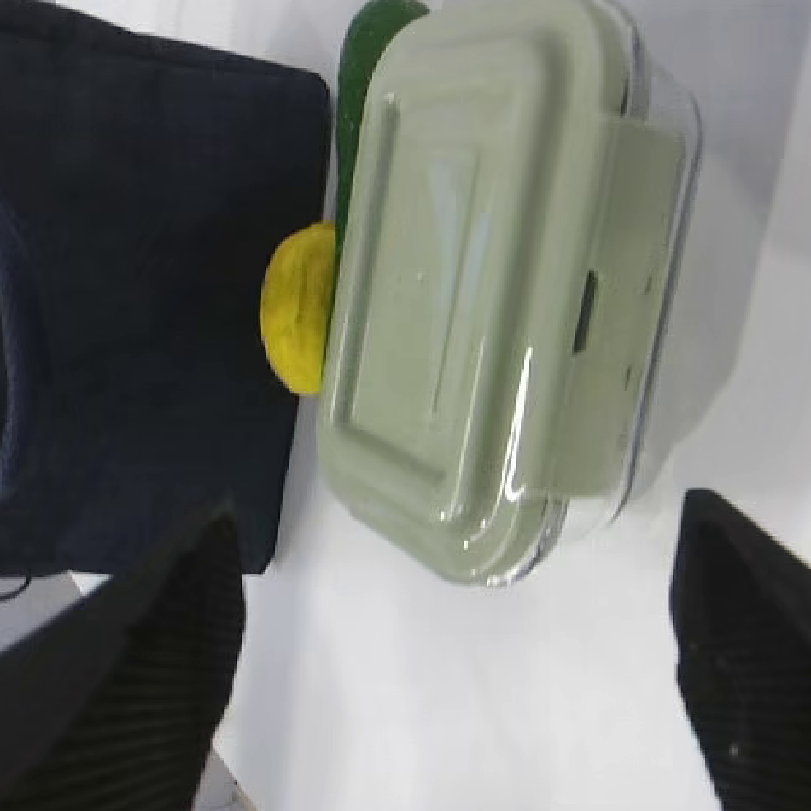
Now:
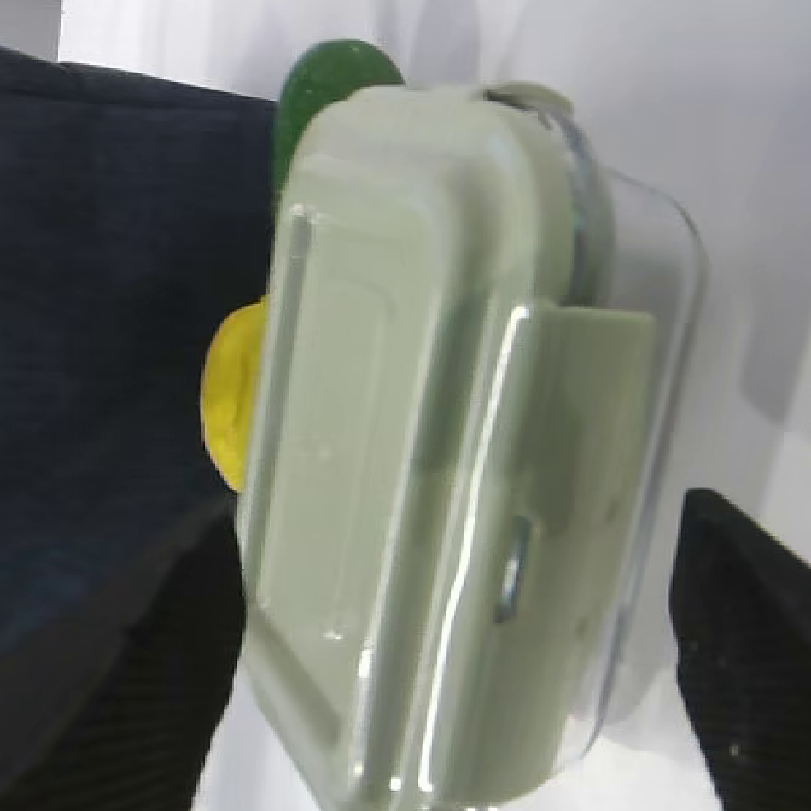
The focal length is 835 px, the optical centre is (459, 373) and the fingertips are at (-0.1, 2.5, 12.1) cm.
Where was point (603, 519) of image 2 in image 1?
[643, 290]
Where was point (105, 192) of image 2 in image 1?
[175, 137]
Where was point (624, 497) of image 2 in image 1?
[656, 275]
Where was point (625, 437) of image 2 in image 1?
[657, 229]
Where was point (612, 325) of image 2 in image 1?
[652, 134]
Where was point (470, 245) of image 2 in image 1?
[550, 81]
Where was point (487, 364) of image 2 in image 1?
[564, 166]
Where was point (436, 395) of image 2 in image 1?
[525, 195]
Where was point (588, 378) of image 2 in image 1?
[635, 173]
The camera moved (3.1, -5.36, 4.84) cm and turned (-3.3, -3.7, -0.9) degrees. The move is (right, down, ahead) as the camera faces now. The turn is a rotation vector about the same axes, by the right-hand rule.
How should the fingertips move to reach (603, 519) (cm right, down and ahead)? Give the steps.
Match in image 1: (643, 290)
Lens distortion: small
With the camera's turn undone = (643, 290) rotated by (3.3, 3.7, 0.9) degrees = (704, 243)
Shift in y = 243 − 519 = -276 px
Pixels from centre = 243 − 373 = -130 px
Depth = (focal length × move down − pixels from centre × move ahead) / shift = (835 × (-5.36) − (-130) × 4.84) / (-276) = (-4475.6 − (-629.2)) / (-276) = -3846.4 / (-276) = 13.9 cm
Right of the camera = (x − centre x) × depth / focal length = (603 − 459) × 13.9 / 835 = 2.4 cm
Down from the camera = (y − centre y) × depth / focal length = (519 − 373) × 13.9 / 835 = 2.4 cm
Offset = (right, down, depth) − fingertips = (2.4, 2.4, 13.9) − (-0.1, 2.5, 12.1) = (2.5, -0.1, 1.8) cm
Between the fingers? no
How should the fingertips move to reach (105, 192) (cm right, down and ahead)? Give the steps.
Match in image 1: (175, 137)
Lens distortion: small
With the camera's turn undone = (175, 137) rotated by (3.3, 3.7, 0.9) degrees = (233, 85)
Shift in x = 233 − 105 = 128 px
Pixels from centre = 233 − 459 = -226 px
Depth = (focal length × move right − pixels from centre × move ahead) / shift = (835 × 3.1 − (-226) × 4.84) / 128 = (2588.5 − (-1093.84)) / 128 = 3682.34 / 128 = 28.8 cm
Right of the camera = (x − centre x) × depth / focal length = (105 − 459) × 28.8 / 835 = -12.2 cm
Down from the camera = (y − centre y) × depth / focal length = (192 − 373) × 28.8 / 835 = -6.2 cm
Offset = (right, down, depth) − fingertips = (-12.2, -6.2, 28.8) − (-0.1, 2.5, 12.1) = (-12.1, -8.7, 16.7) cm
Between the fingers? no
